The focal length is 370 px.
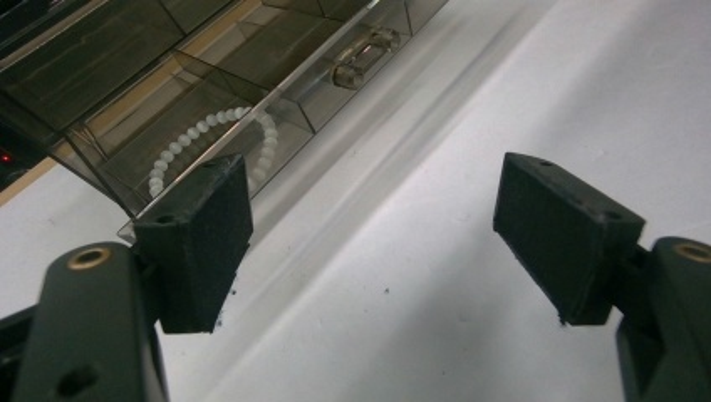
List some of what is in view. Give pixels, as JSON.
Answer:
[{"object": "small clear handle", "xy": [364, 57]}]

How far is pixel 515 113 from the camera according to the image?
0.17 m

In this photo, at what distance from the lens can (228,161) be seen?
101 millimetres

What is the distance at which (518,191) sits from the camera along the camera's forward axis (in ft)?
0.31

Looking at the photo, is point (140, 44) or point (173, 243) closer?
point (173, 243)

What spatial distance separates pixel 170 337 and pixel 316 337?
0.238ft

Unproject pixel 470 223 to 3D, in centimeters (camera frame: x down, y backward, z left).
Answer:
(0.9, -14.3, -4.5)

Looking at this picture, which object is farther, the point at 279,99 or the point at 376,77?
the point at 376,77

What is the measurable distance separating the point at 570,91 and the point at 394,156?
0.09 m

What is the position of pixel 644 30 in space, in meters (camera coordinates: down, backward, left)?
(-0.080, -0.170, -0.136)

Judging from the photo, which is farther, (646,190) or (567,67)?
(567,67)

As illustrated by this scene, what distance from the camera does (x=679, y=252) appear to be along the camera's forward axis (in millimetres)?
67

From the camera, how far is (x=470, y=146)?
0.17m

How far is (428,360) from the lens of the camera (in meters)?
0.12

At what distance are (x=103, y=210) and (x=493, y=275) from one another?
0.26 metres

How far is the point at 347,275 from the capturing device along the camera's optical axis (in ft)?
0.49

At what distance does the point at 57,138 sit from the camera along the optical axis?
0.522ft
